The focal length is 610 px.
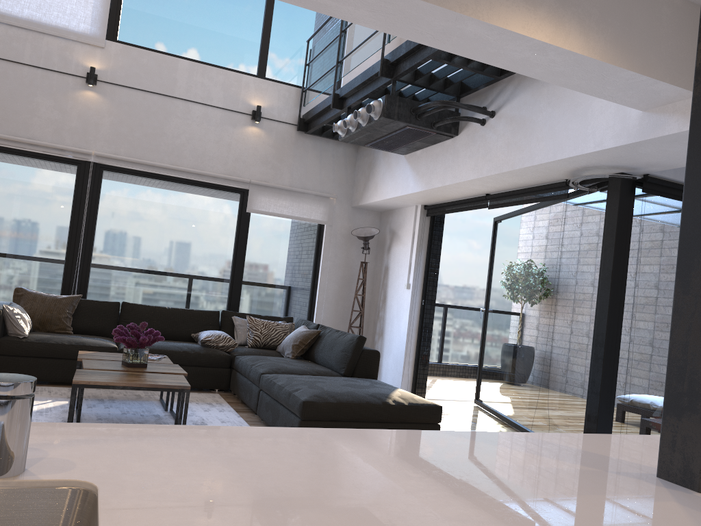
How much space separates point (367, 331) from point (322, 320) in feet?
1.95

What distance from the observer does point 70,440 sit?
103cm

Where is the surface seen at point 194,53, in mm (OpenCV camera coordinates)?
(-1691, -2373, 6592)

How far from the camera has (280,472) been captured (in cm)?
99

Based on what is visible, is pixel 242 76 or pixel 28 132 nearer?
pixel 28 132

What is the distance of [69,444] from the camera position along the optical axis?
3.31 ft

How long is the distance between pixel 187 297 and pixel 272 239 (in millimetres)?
1158

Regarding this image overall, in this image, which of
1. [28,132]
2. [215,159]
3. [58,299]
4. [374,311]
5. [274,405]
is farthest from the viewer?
[374,311]

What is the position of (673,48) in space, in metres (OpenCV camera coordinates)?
(1.60, -1.11, 3.01)

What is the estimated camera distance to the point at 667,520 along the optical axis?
3.19 feet

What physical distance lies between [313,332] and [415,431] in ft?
13.7

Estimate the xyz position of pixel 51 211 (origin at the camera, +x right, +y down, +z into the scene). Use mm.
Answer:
(-2999, -611, 6078)

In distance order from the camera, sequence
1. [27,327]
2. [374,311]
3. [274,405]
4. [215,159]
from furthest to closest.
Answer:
[374,311]
[215,159]
[27,327]
[274,405]

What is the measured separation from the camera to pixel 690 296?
1.23 metres

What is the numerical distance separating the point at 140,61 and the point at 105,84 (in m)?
0.44

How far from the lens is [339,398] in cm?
380

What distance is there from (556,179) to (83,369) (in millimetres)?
3569

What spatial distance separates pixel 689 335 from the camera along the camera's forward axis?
122 centimetres

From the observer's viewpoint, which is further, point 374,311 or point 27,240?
point 374,311

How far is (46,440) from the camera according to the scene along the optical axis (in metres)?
1.02

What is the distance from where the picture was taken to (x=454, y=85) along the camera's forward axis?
203 inches

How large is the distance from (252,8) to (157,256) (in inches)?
117
